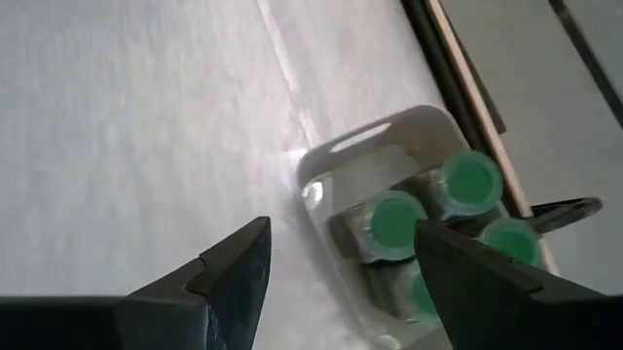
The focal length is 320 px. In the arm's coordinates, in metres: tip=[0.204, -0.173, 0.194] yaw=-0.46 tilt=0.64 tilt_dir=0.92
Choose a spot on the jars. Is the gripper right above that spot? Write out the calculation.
Jars: pixel (395, 219)
Spot straight below the gripper: (296, 253)
Offset right in the picture ≈ 0.059 m
Offset up in the picture ≈ 0.020 m
Picture right, in the arm's axes = (cos(yaw), sin(yaw)) = (cos(-0.46), sin(-0.46)) = (0.896, -0.444)
Picture up, in the arm's axes = (-sin(yaw), cos(yaw)) = (0.444, 0.896)
Move = offset right · picture right + offset up · picture up = 0.059 · (0.896, -0.444) + 0.020 · (0.444, 0.896) = (0.062, -0.008) m
New position = tip + move = (0.204, -0.173) + (0.062, -0.008) = (0.266, -0.181) m
Distance to move = √(0.062² + (-0.008)²) = 0.063 m
Lined up (within 0.02 m)? 0.063 ≥ 0.02, so no
